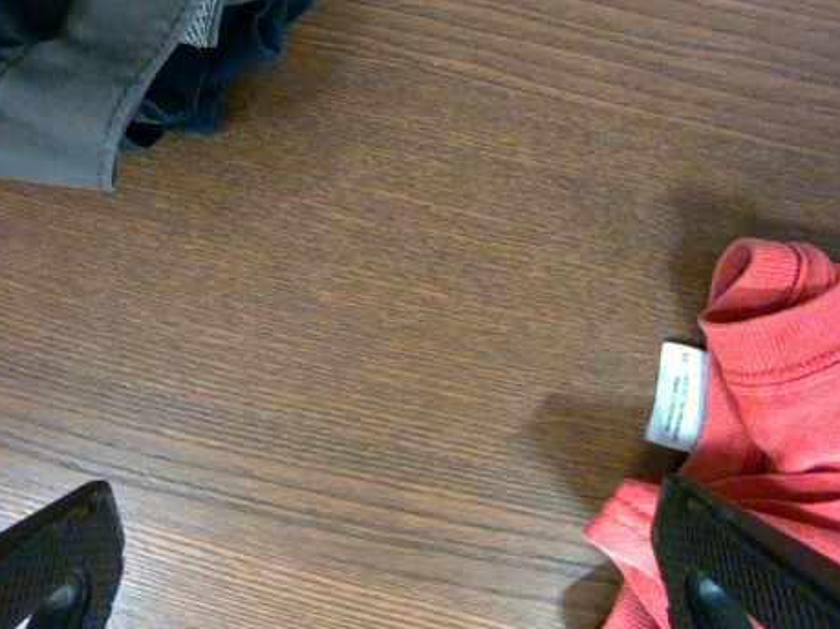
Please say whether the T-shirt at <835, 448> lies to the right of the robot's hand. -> Yes
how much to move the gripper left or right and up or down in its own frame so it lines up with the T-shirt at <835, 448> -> 129 millimeters right; 40 millimeters down
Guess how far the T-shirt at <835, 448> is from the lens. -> 169 millimeters
